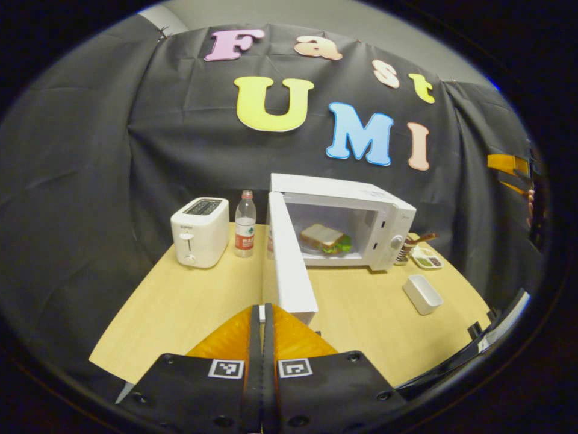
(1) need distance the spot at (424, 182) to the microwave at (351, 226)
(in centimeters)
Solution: 68.0cm
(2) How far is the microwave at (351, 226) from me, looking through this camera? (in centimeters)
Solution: 71.2cm
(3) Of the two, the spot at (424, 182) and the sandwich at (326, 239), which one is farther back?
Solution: The spot at (424, 182)
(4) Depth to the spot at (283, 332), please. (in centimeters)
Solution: 9.6cm
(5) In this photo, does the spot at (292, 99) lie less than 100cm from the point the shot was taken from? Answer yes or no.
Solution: Yes
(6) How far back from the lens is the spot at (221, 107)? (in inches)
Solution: 25.4in
